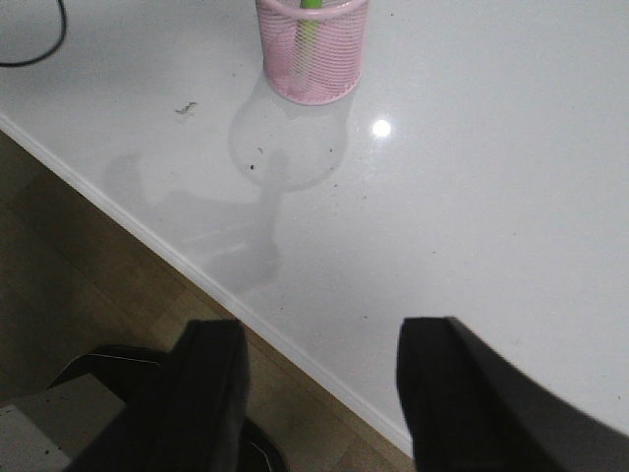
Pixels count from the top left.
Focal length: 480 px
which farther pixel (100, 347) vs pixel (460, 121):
Pixel (100, 347).
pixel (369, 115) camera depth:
38.6 cm.
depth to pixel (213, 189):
36.3 cm.
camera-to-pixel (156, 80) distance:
39.8 cm.
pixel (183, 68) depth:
40.2 cm.
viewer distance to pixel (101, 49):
40.9 cm.
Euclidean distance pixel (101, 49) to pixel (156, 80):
5.8 cm.
